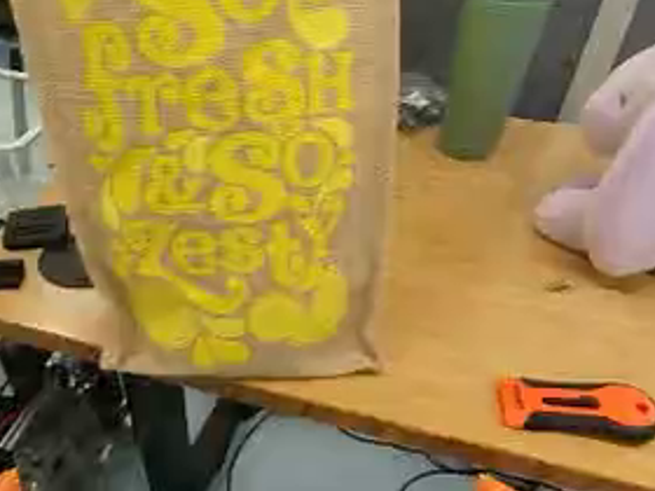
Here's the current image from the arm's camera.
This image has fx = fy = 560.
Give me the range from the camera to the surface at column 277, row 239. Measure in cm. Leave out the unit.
37.0
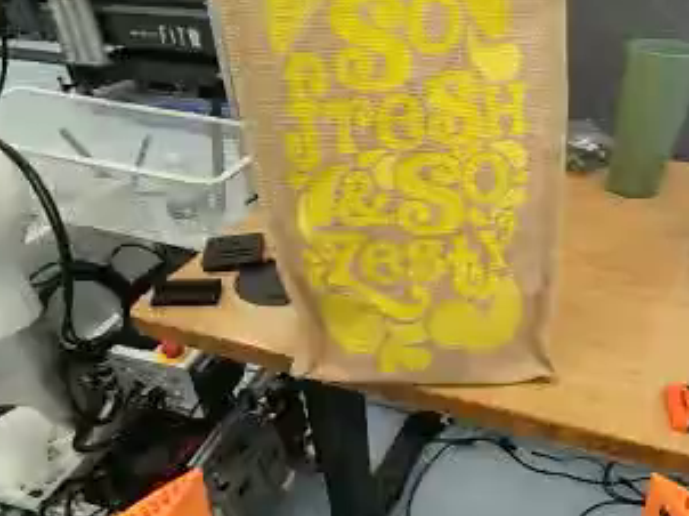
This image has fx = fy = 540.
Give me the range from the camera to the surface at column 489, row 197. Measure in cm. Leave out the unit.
37.8
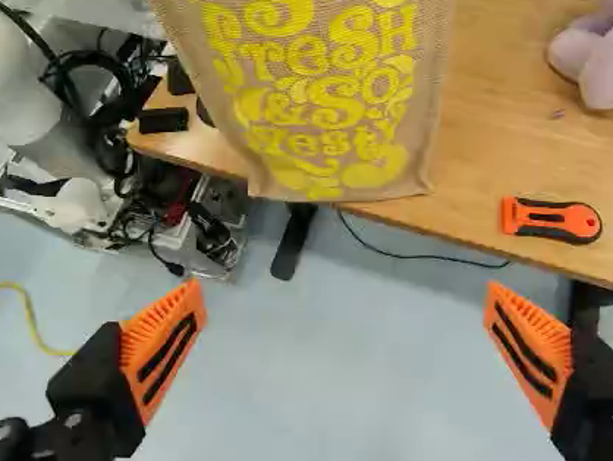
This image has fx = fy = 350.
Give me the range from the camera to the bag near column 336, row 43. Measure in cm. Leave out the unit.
24.8
